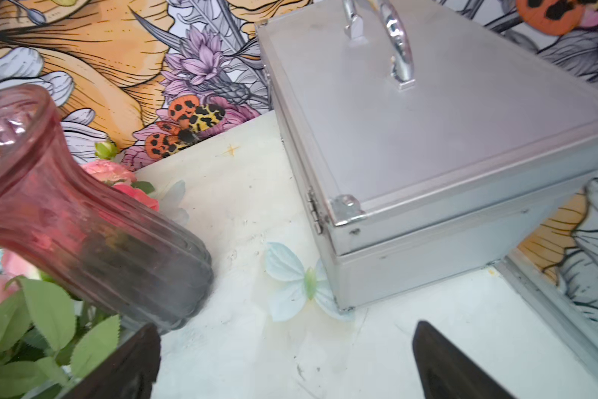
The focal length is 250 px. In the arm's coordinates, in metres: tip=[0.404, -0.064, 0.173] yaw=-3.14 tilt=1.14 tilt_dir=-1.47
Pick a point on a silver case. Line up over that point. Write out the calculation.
Silver case: at (438, 139)
Where the gripper would land: (326, 372)
Offset right in the image: about 0.084 m
Offset up in the image: about 0.088 m
Image right, in the arm's axes = (cos(yaw), sin(yaw)) = (cos(-3.14), sin(-3.14)) = (-1.000, -0.002)
Image up, in the arm's axes = (-sin(yaw), cos(yaw)) = (0.002, -1.000)
Move = offset right * image right + offset up * image up = 0.084 * (-1.000, -0.002) + 0.088 * (0.002, -1.000) = (-0.084, -0.088) m
Goal = tip + move = (0.404, -0.064) + (-0.084, -0.088) = (0.320, -0.152) m
Length of the move = sqrt((-0.084)^2 + (-0.088)^2) = 0.122 m
Lined up to begin with (within 0.02 m)? 0.122 >= 0.02, so no
